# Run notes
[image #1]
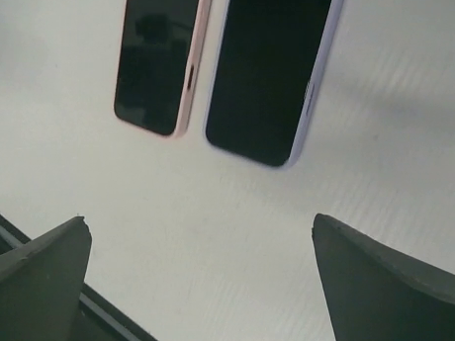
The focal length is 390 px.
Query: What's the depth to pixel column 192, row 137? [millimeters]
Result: 311
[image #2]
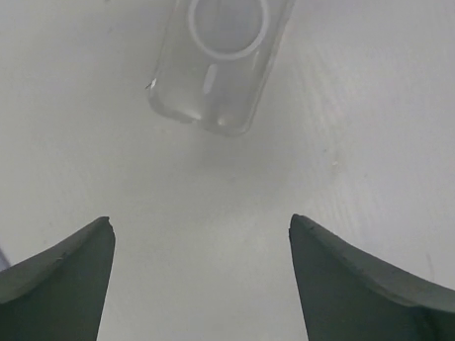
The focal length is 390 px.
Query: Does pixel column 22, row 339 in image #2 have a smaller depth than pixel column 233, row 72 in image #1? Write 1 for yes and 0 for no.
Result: 1
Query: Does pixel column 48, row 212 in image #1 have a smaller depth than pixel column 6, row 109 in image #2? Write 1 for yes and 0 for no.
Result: 0
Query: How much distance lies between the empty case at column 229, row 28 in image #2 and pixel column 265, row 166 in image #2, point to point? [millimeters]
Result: 100
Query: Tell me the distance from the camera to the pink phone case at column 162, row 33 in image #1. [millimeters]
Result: 295
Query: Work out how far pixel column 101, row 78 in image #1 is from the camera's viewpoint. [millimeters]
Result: 348
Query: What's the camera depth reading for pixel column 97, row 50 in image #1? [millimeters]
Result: 344
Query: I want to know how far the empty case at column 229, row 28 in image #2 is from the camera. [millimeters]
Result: 266
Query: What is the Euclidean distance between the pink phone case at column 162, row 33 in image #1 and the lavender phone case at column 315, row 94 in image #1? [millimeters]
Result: 127
